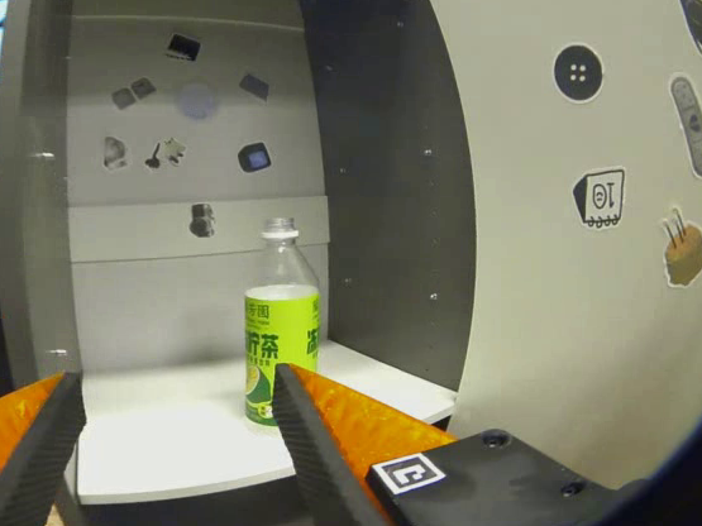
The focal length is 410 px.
How far away from the viewer does the white shelf at <177, 440> sit, in metres? Number only. -> 0.309
How far away from the viewer does pixel <186, 266> sit, in metres? Number only. -> 0.463
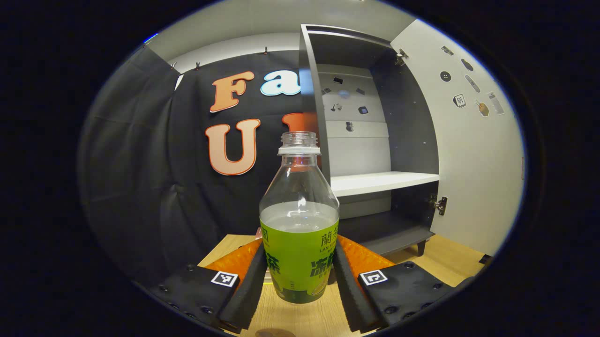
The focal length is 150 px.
How far away from the viewer does the bottle at <299, 220> sit, in metres? Number only. -> 0.093
How far away from the viewer does pixel <254, 154> sit, in metres? Number only. -> 0.694
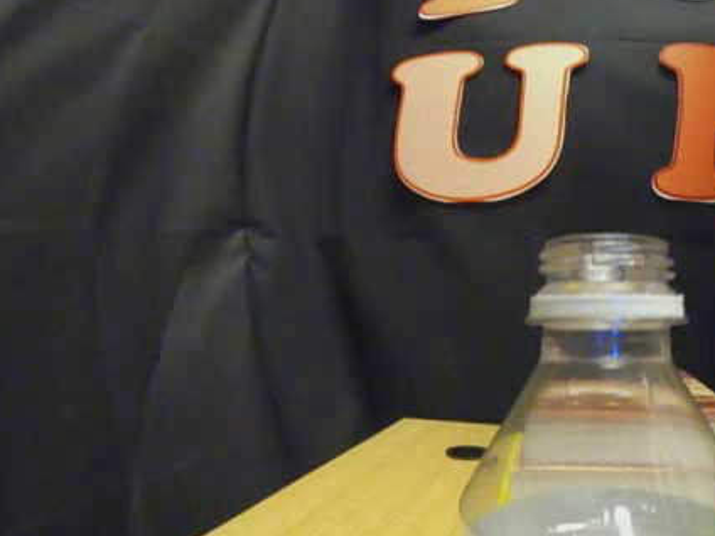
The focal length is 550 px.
How far away from the viewer does pixel <413, 284> sit, in metres? Number only. -> 0.853
How far away from the viewer does pixel <692, 493> sit, in metres? Number only. -> 0.077
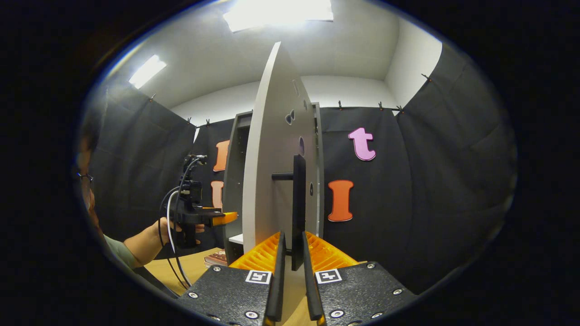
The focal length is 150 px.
How far away from the viewer does the pale door at <272, 158> sit, in metres? Number only. -> 0.160
How far away from the viewer does pixel <321, 242> sit, in metres? Number only. -> 0.108
